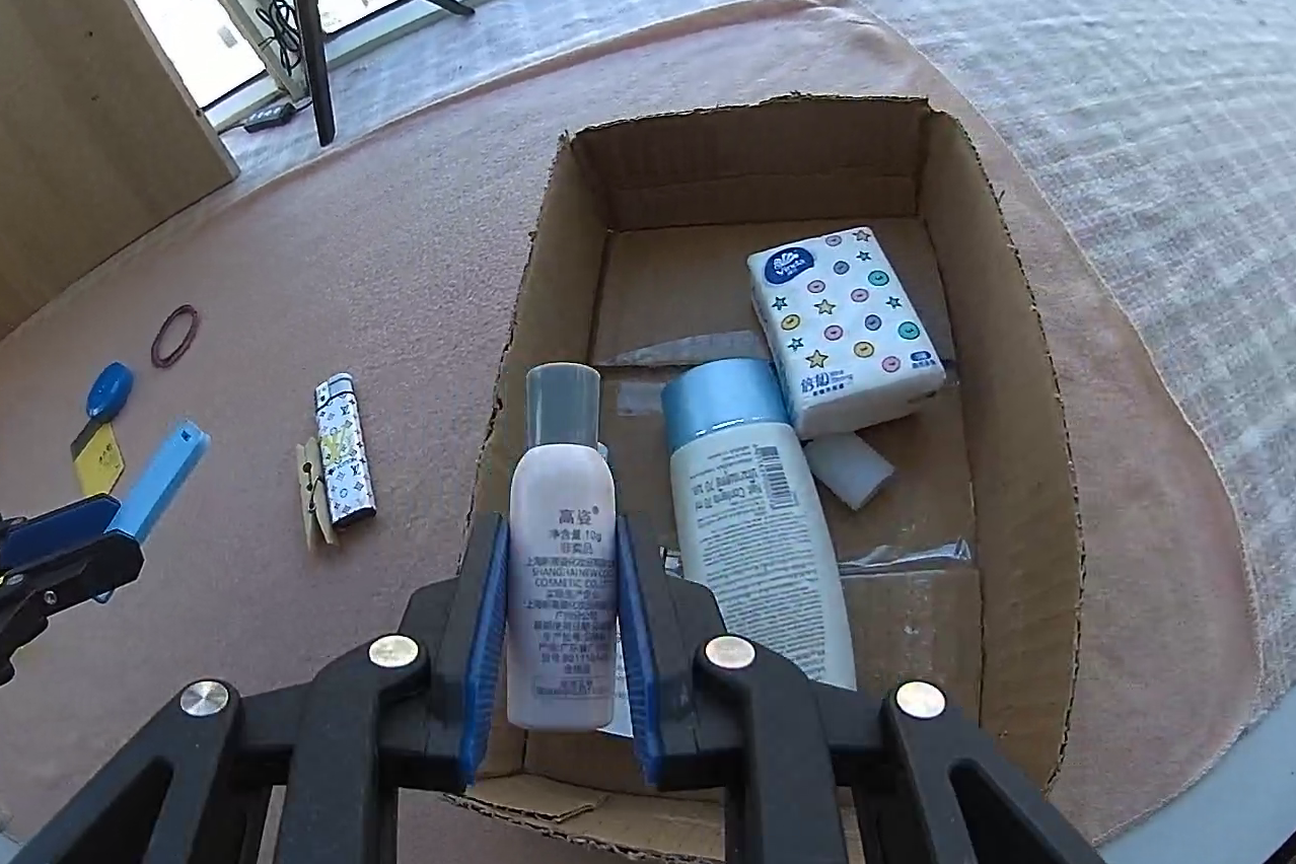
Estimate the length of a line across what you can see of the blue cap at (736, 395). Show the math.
Actual size ≈ 4.2 cm
Edge pixels: (665, 415), (778, 384)
Size in pixels = √((778 - 665)² + (415 - 384)²) = 117 px
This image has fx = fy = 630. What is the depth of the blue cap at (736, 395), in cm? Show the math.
Depth = focal length × actual size / size in pixels = 630 × 4.2 / 117 = 22.6 cm
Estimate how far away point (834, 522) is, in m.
0.200
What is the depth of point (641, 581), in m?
0.097
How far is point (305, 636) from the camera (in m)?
0.247
